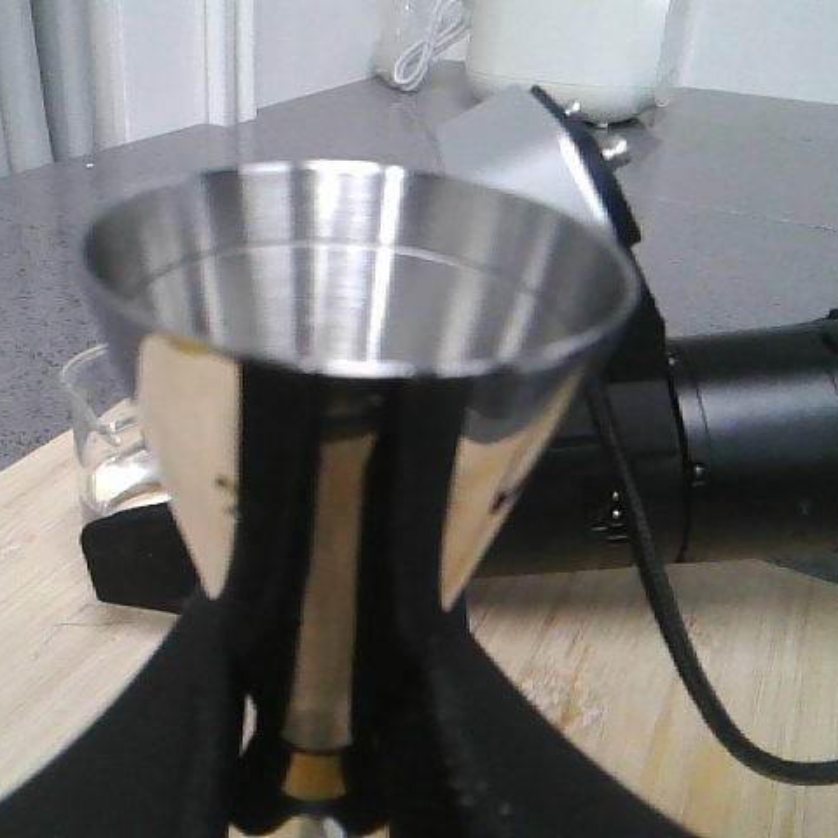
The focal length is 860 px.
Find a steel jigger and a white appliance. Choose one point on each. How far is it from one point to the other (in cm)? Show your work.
Steel jigger: pixel (357, 344), depth ≈ 11.0 cm
White appliance: pixel (604, 56), depth ≈ 83.6 cm
Gap in the image plane ≈ 41.1 cm
Depth gap = 83.6 - 11.0 = 72.6 cm
Straight-line distance = √(gap in the image plane² + depth gap²) = √(41.1² + 72.6²) = 83.4 cm
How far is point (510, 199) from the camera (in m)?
0.103
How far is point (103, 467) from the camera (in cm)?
26.1
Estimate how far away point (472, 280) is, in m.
0.105
